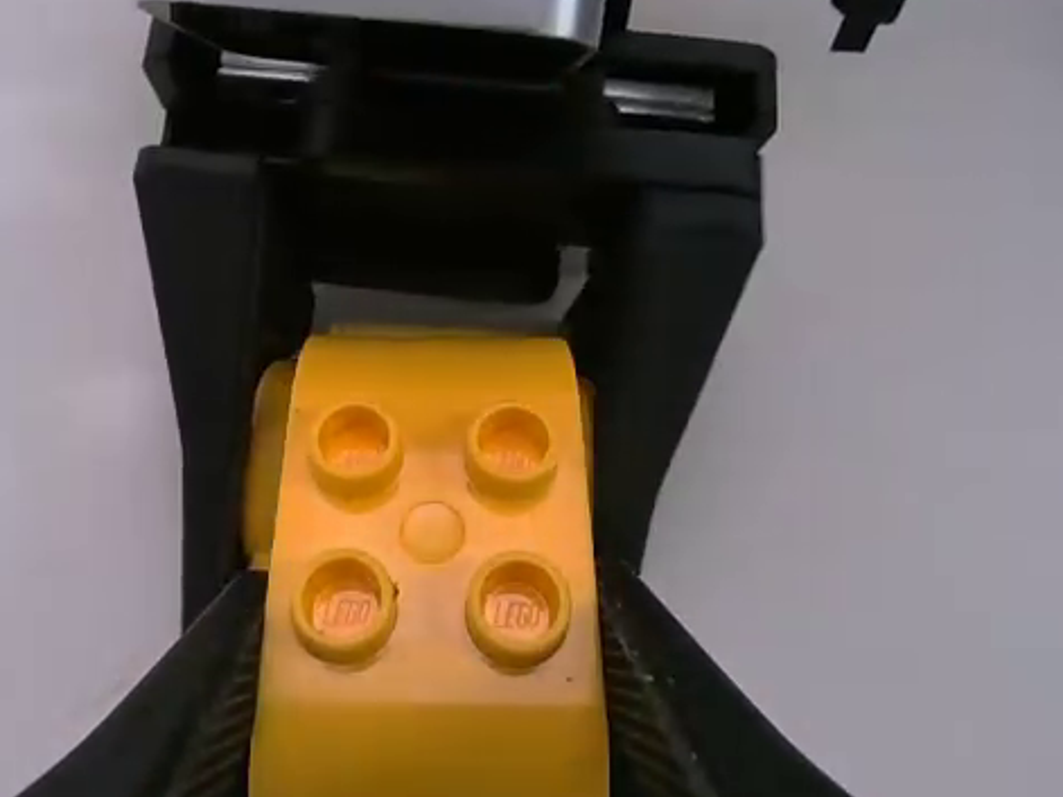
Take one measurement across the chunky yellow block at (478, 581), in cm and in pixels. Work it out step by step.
Physical size ~ 3.3 cm
Opposite edges: (269, 581), (594, 581)
Apparent size = 594 - 269 = 325 px
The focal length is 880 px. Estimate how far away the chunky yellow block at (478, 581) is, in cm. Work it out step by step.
Depth = focal length * physical size / apparent size = 880 * 3.3 / 325 = 8.9 cm
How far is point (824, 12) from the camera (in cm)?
27.0
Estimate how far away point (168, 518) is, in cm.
16.9
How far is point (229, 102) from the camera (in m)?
0.14
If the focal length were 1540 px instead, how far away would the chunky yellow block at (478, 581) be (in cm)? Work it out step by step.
Depth = focal length * physical size / apparent size = 1540 * 3.3 / 325 = 15.6 cm
